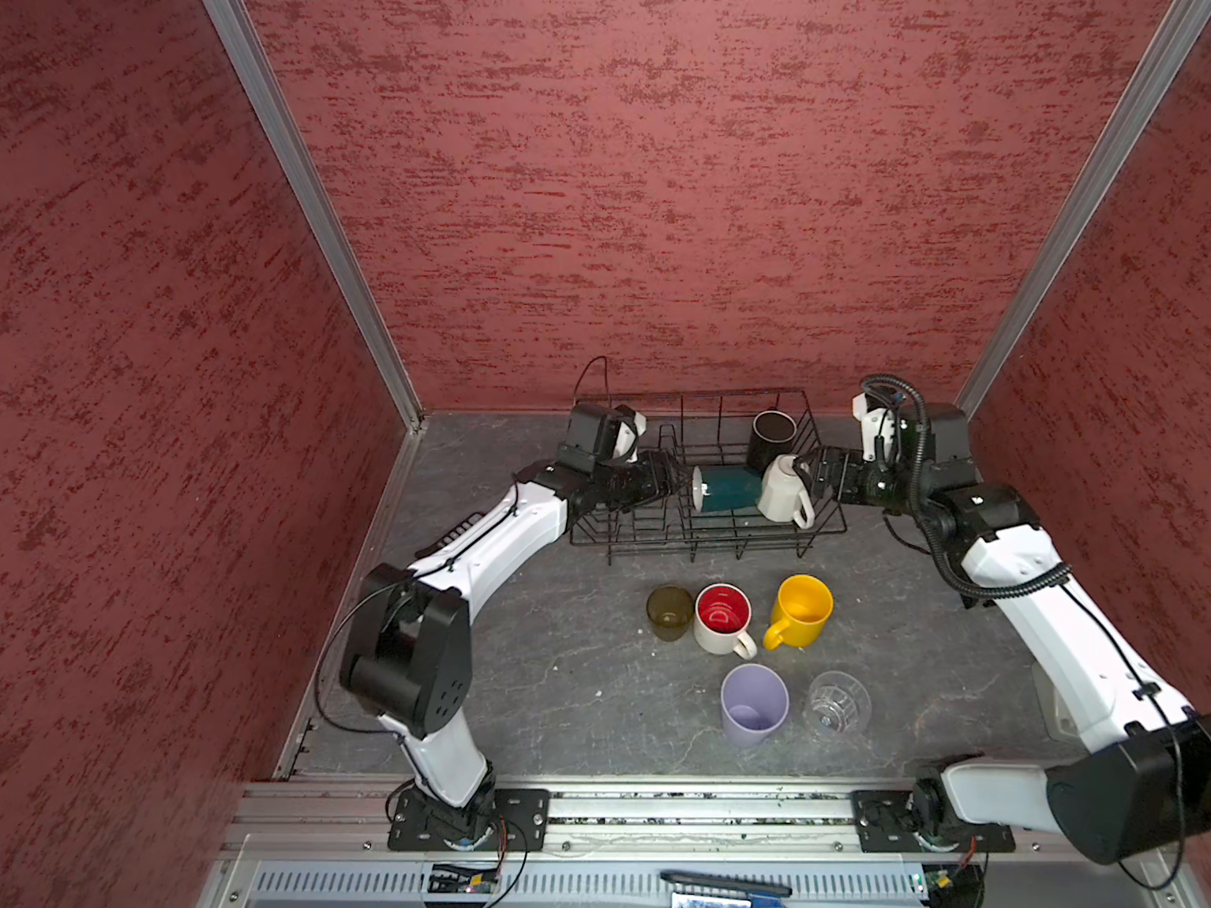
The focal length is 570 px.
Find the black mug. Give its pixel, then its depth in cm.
(769, 428), 105.3 cm
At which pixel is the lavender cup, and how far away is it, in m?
(755, 699), 0.775 m
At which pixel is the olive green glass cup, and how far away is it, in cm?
(668, 607), 87.8 cm
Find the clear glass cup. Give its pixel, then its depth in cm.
(837, 704), 84.9 cm
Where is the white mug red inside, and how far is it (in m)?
(722, 613), 0.935 m
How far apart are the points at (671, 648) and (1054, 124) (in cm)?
96.9
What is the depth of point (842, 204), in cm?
91.3
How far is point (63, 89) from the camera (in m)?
0.536
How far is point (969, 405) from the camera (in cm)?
124.3
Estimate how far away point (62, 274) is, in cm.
53.5
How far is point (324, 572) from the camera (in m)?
0.957
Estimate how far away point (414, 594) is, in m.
0.500
